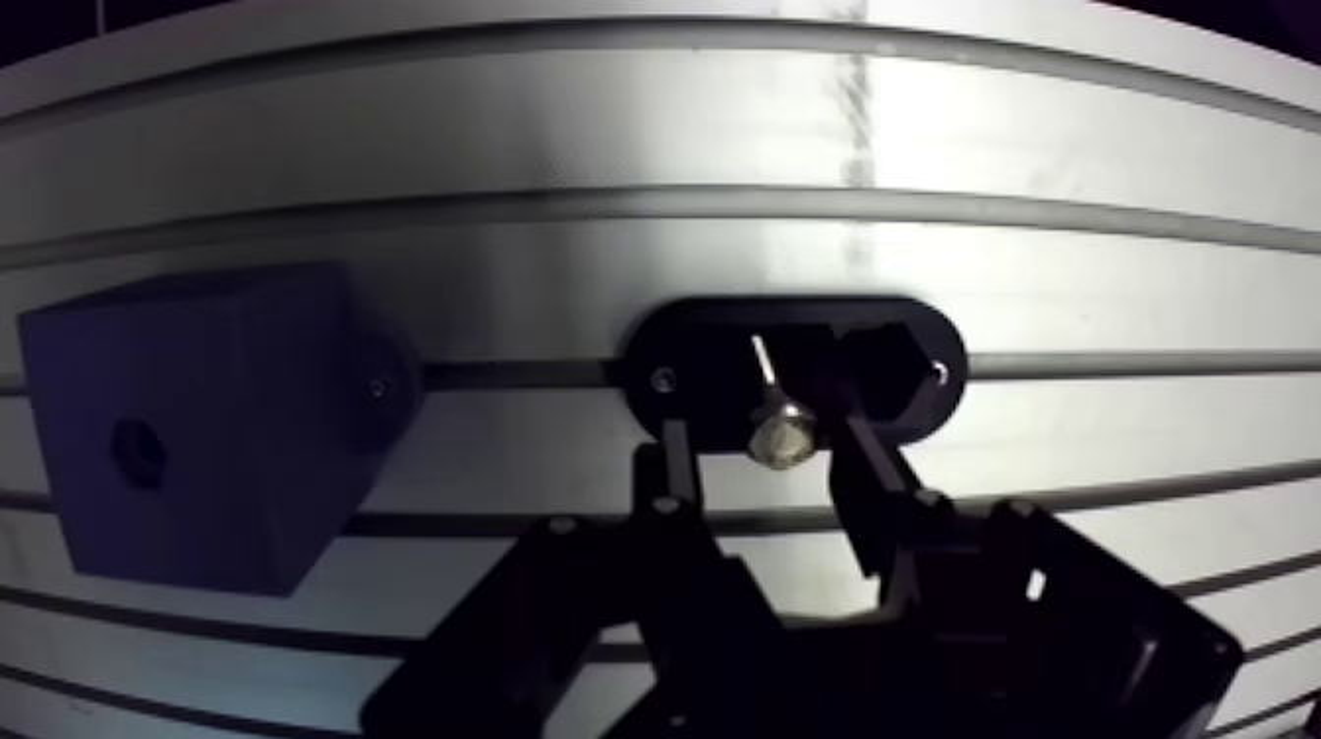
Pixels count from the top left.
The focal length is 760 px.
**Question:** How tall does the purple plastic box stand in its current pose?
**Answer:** I'd say 7.1 cm.

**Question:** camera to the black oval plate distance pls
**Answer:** Looks like 21.3 cm.

